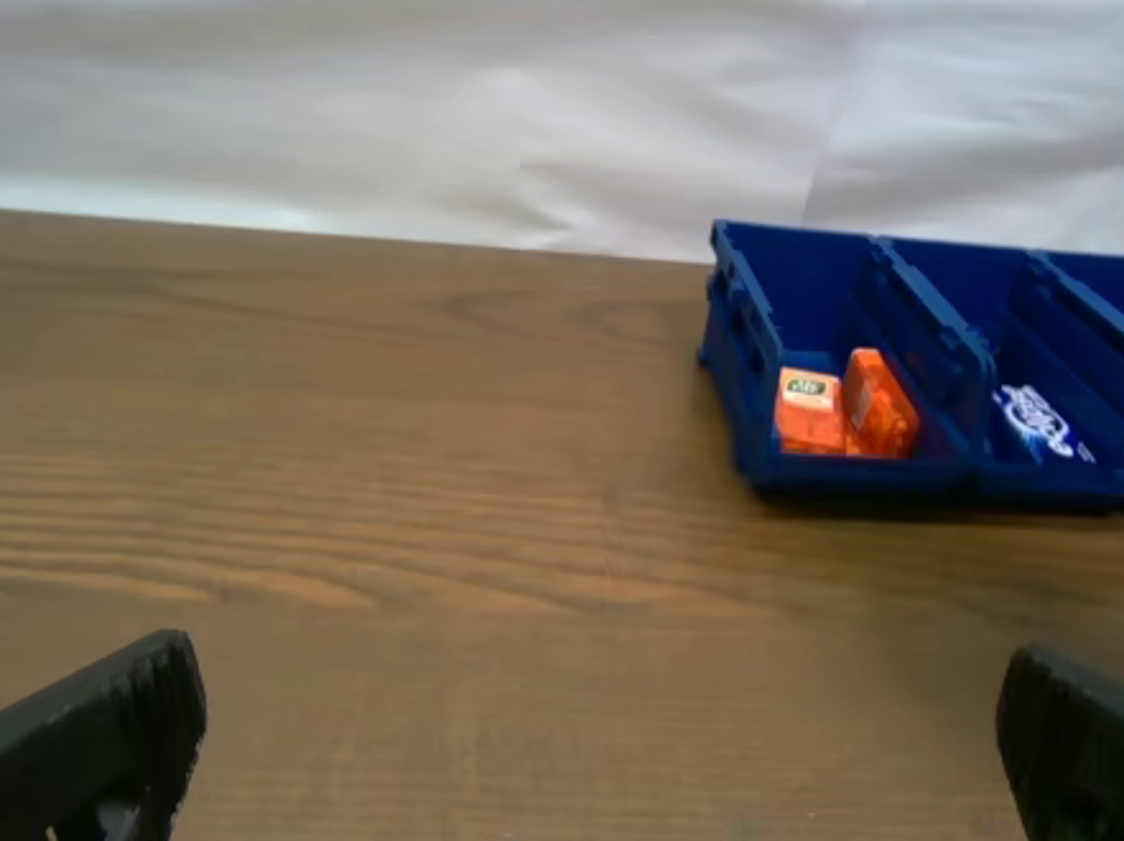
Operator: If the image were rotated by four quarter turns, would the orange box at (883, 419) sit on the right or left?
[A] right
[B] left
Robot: A
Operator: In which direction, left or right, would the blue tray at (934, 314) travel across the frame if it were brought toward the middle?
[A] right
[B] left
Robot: B
